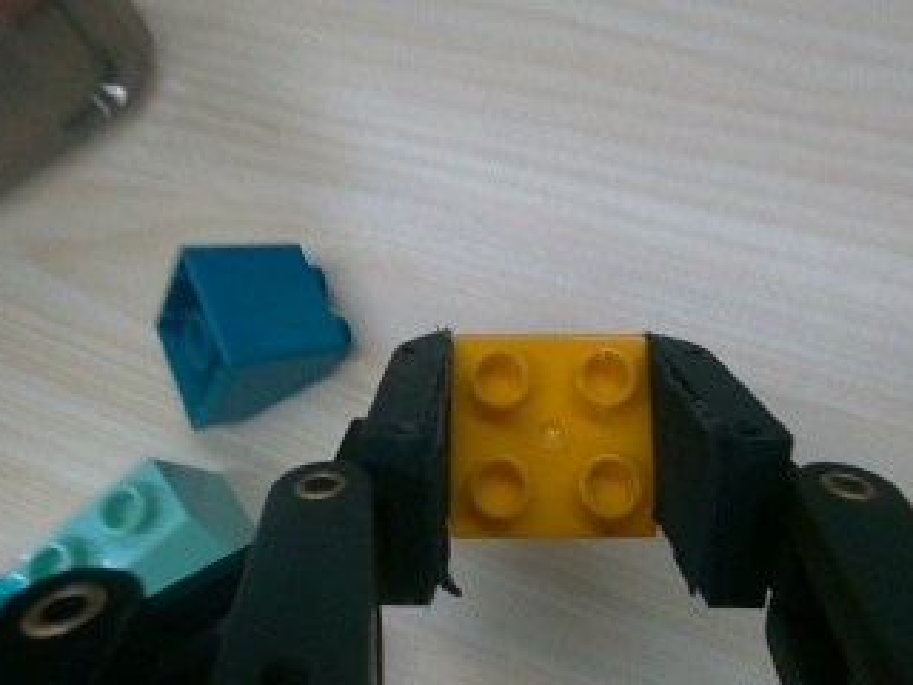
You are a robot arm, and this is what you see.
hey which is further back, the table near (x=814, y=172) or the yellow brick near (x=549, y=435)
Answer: table
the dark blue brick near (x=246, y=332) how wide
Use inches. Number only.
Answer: 1.7
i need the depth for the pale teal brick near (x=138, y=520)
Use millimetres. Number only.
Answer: 117
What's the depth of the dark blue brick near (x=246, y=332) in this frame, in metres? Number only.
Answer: 0.133
